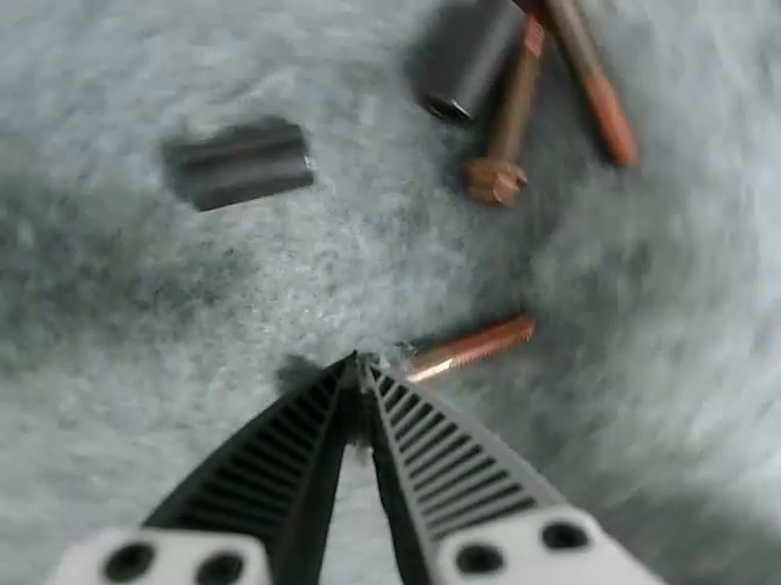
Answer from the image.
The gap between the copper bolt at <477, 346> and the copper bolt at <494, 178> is 3.6 centimetres.
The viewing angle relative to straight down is 8°.
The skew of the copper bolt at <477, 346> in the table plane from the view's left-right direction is 18°.
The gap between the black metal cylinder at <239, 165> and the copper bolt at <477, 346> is 6.0 centimetres.
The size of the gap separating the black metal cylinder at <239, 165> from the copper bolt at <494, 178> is 4.5 centimetres.
